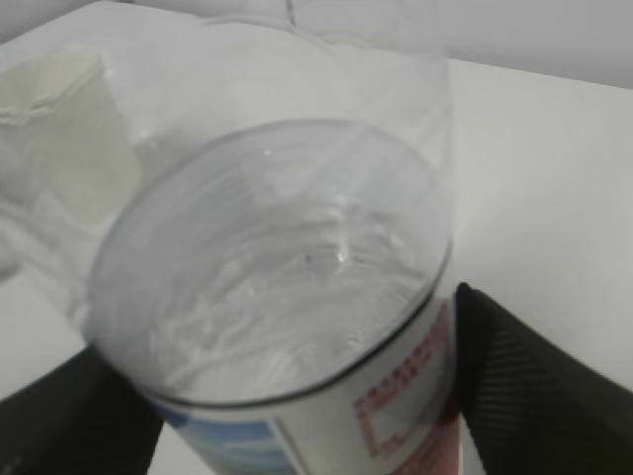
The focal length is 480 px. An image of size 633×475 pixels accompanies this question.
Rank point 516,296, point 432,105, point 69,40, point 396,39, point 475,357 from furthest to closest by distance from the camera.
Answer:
point 69,40, point 396,39, point 432,105, point 516,296, point 475,357

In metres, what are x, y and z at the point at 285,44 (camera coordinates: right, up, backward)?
(-0.032, 0.166, -0.457)

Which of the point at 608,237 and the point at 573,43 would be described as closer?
the point at 608,237

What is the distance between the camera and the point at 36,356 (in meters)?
0.232

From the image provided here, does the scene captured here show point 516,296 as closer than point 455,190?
Yes

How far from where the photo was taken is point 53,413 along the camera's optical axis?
7.2 cm

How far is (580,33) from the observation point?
0.331 m

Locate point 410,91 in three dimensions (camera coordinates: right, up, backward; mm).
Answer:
(67, 94, -353)

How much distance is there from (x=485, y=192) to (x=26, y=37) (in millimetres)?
639

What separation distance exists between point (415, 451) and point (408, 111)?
27.9 cm

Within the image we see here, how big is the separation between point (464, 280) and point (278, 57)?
11.71 inches

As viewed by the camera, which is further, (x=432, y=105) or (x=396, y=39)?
(x=396, y=39)

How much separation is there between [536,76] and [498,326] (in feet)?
0.938

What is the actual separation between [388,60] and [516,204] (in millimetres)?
195

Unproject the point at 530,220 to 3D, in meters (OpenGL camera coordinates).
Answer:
(0.103, 0.000, -0.238)

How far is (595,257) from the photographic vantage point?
21.4 centimetres

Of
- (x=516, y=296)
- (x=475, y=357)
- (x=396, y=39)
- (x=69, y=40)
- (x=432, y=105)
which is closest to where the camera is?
(x=475, y=357)

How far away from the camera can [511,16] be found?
35.3 cm

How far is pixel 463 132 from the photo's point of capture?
0.992 feet

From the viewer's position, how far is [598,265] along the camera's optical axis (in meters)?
0.211

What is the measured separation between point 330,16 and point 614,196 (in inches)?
12.40

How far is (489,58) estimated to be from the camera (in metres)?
0.382

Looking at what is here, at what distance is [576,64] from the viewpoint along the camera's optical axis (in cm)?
34.4
